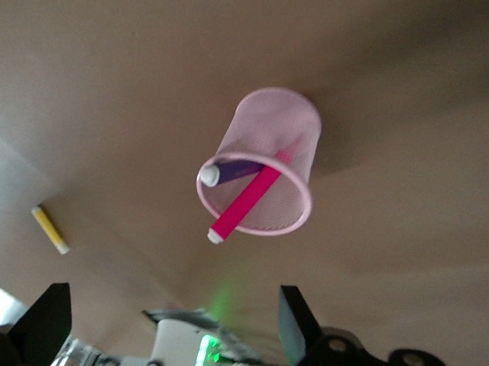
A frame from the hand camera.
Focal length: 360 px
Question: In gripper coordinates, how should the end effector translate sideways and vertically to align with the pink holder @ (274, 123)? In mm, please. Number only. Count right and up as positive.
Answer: [70, 79]

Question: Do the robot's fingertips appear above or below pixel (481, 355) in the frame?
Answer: above

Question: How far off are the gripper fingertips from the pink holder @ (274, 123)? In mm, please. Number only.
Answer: 169

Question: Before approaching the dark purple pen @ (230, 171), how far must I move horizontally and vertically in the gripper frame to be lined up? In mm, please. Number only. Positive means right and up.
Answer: [31, 46]

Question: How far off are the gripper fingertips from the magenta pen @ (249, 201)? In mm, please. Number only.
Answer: 107

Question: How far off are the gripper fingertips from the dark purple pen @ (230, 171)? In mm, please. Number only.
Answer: 103

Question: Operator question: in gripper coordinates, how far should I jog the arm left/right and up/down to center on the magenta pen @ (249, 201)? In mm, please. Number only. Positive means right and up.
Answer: [45, 23]

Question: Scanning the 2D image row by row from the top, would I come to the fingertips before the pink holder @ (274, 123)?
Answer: no

